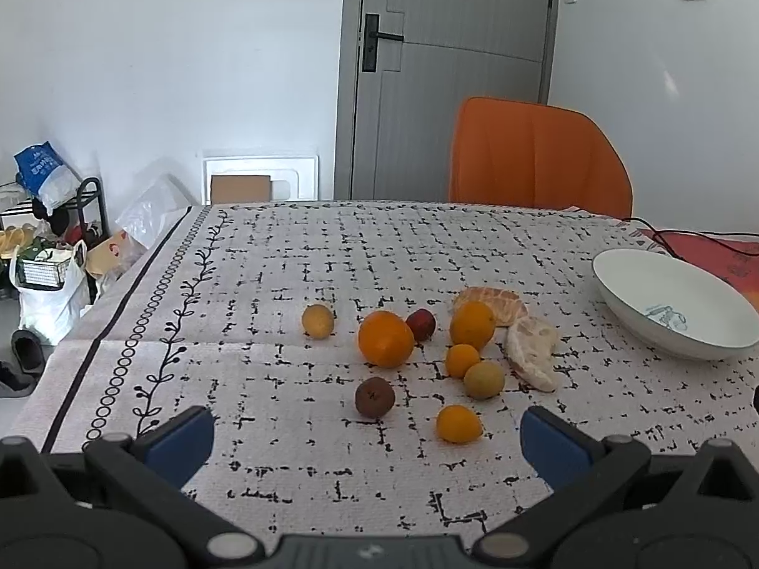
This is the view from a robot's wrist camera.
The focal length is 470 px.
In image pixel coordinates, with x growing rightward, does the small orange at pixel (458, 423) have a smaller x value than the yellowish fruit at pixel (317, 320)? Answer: No
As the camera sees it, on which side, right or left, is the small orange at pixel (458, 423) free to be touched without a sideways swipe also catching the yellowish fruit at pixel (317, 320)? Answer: Right
